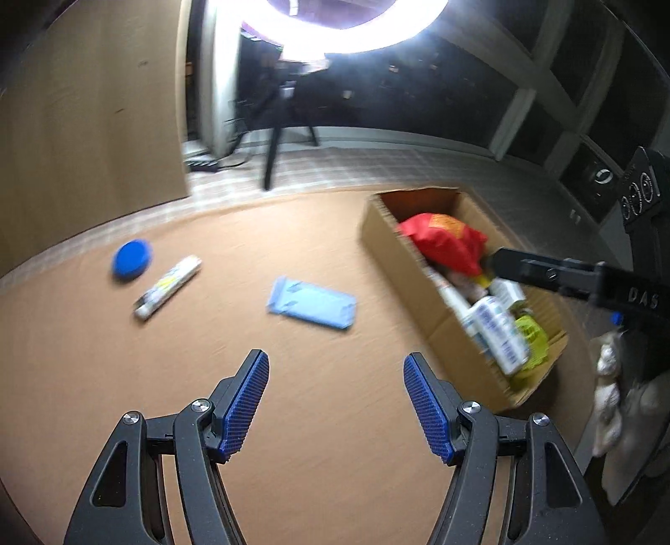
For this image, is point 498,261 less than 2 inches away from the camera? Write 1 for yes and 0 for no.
0

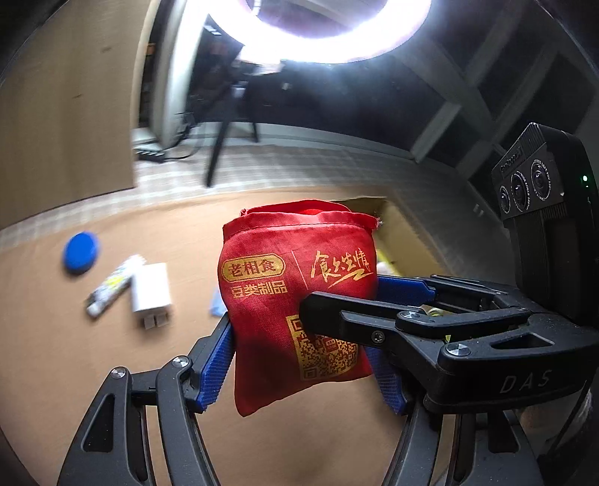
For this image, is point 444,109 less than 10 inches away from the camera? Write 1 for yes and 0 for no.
0

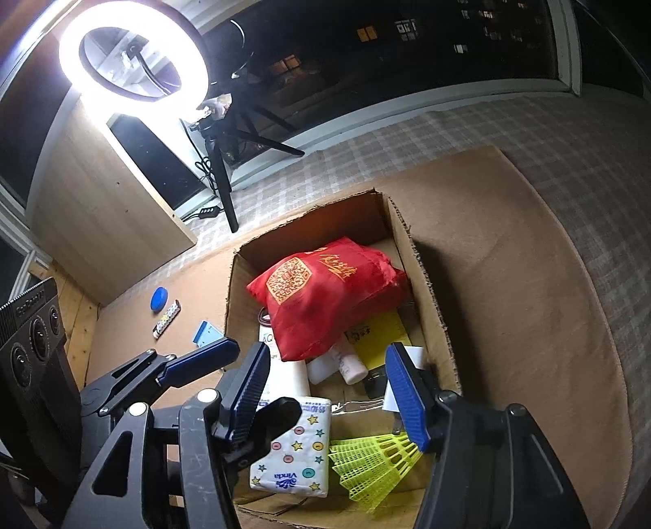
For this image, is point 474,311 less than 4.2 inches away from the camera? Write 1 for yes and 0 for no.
0

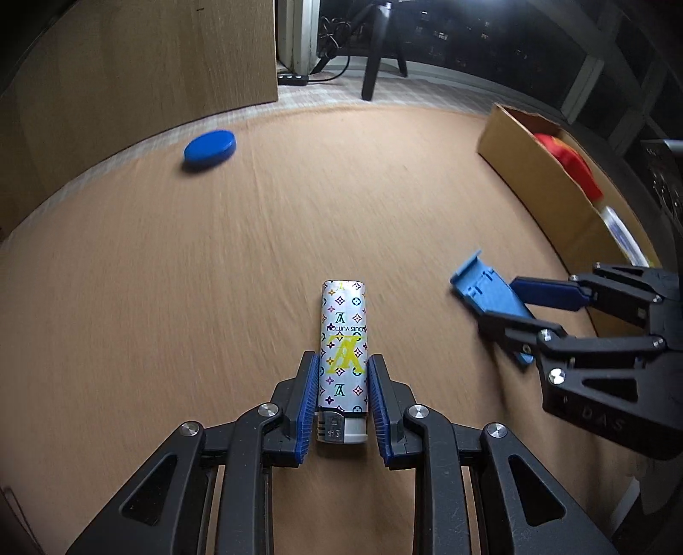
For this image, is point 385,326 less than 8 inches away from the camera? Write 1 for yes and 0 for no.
1

